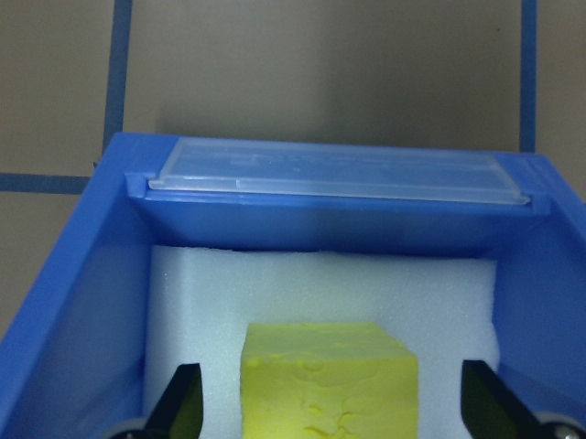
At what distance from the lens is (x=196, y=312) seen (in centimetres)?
20.6

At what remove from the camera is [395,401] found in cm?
15.2

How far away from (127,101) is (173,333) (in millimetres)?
132

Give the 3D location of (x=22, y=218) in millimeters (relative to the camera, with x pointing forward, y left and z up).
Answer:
(231, 150, 1)

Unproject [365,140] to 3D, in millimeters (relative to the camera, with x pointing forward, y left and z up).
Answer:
(247, -40, 46)

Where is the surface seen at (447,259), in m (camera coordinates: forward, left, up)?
(0.219, -0.078, -0.020)

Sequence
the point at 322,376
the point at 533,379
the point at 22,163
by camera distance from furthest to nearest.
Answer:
the point at 22,163 → the point at 533,379 → the point at 322,376

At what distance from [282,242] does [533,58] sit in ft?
0.63

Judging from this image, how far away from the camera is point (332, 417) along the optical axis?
149 mm

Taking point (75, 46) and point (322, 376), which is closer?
point (322, 376)

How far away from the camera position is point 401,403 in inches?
5.97

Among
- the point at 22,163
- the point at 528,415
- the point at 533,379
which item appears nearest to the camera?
the point at 528,415

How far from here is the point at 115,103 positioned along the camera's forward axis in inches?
9.43

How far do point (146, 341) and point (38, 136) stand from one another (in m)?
0.13

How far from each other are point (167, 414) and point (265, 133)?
16.7 centimetres

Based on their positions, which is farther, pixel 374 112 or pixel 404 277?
pixel 374 112

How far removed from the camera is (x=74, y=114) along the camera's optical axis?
237mm

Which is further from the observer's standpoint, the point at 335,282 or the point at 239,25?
the point at 239,25

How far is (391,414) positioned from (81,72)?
0.23 meters

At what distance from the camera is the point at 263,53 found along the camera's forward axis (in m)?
0.25

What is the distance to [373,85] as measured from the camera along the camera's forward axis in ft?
0.82

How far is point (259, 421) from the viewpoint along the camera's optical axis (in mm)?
148

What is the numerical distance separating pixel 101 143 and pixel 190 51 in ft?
0.24
